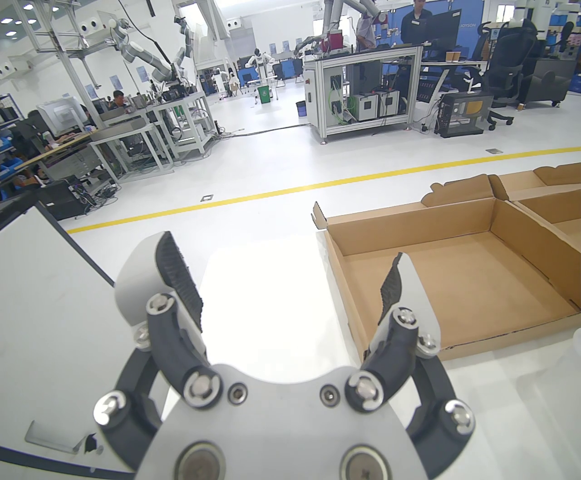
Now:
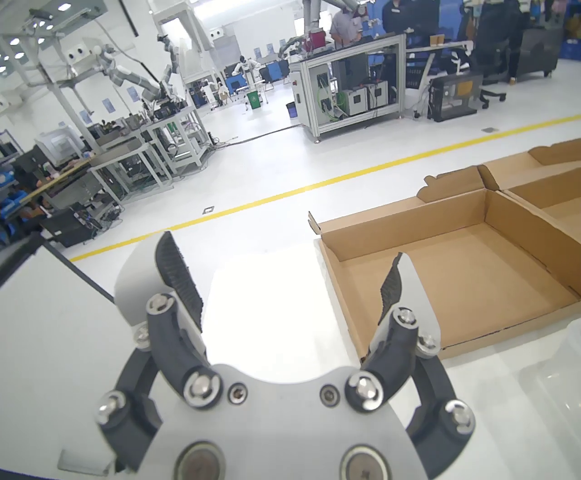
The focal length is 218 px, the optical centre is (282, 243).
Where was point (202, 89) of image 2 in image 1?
[213, 77]
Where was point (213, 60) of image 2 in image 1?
[227, 50]
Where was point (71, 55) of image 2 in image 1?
[84, 27]
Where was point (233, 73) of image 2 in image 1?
[246, 65]
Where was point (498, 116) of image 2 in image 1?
[503, 138]
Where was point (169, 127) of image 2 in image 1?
[176, 111]
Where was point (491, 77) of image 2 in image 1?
[501, 100]
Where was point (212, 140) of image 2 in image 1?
[218, 129]
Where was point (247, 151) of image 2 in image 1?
[252, 144]
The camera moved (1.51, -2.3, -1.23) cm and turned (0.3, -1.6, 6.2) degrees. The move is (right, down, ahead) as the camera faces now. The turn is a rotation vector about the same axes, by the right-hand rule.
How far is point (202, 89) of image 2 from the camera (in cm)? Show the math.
In image 1: (213, 77)
Lens distortion: too large to triangulate
Estimated depth ≈ 597.3 cm
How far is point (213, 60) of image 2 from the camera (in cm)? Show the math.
In image 1: (227, 50)
Lens distortion: too large to triangulate
Estimated depth ≈ 572.0 cm
